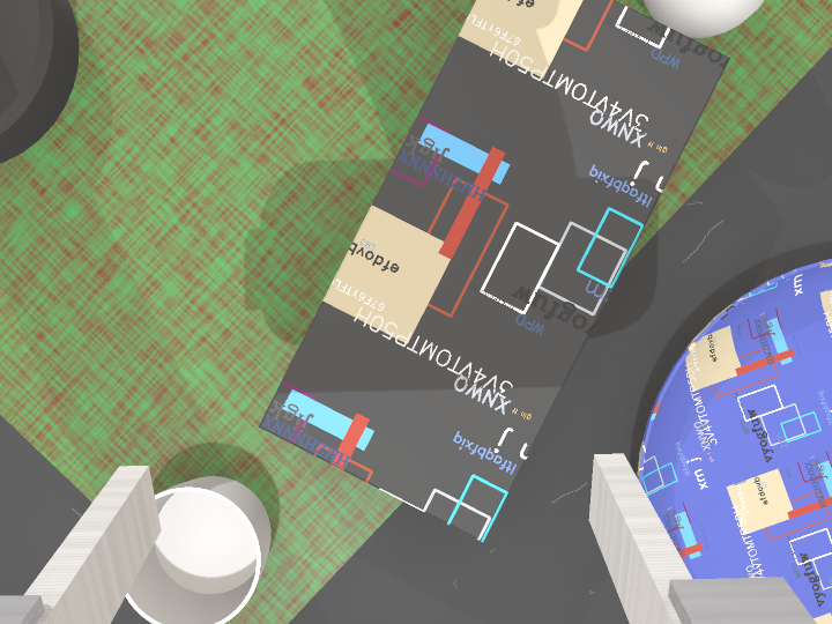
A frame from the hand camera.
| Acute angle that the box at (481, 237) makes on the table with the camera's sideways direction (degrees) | 63° |
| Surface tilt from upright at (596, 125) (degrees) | 90° |
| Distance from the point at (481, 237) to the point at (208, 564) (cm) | 15.3 cm |
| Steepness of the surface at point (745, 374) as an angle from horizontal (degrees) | 0° |
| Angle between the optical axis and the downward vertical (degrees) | 1° |
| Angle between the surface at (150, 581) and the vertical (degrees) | 6° |
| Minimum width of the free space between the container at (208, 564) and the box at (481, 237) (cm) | 2.7 cm |
